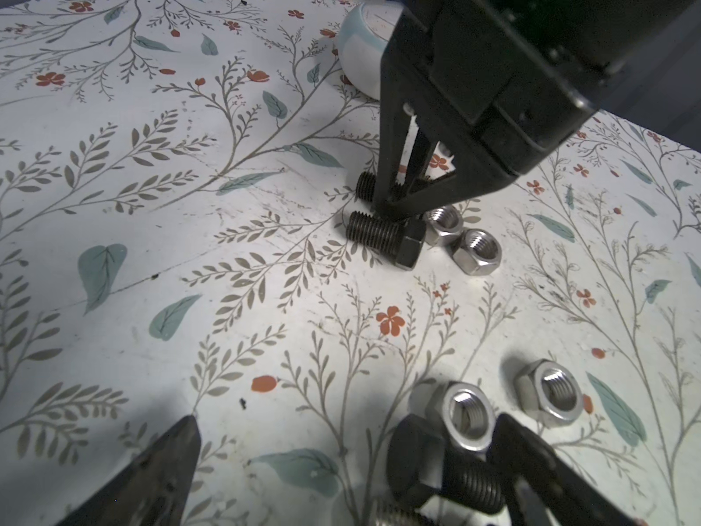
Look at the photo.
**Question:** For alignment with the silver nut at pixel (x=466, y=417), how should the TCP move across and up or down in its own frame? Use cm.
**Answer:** To center the silver nut at pixel (x=466, y=417) on the tool axis, the gripper moves 5.5 centimeters to the right and 2.8 centimeters down.

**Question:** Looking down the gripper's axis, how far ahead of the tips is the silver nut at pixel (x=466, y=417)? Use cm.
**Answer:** The along-axis distance from the fingertips to the silver nut at pixel (x=466, y=417) works out to 2.6 centimeters.

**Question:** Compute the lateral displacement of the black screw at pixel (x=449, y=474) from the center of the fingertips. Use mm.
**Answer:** The left-right offset of the black screw at pixel (x=449, y=474) with respect to the end effector is 37 millimeters to the right.

